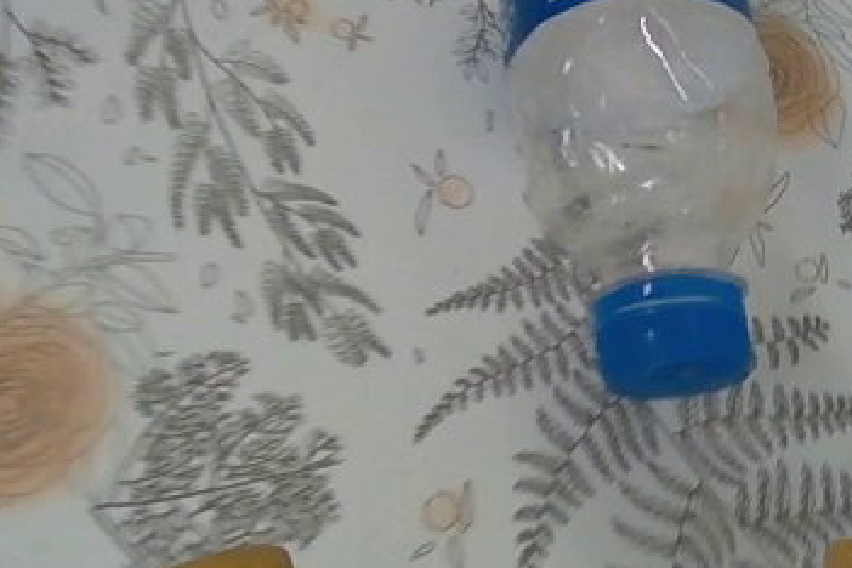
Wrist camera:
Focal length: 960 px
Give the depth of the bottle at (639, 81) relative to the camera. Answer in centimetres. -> 18.5 cm
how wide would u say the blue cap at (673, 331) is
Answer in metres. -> 0.030 m
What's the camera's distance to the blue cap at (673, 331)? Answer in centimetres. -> 18.0 cm
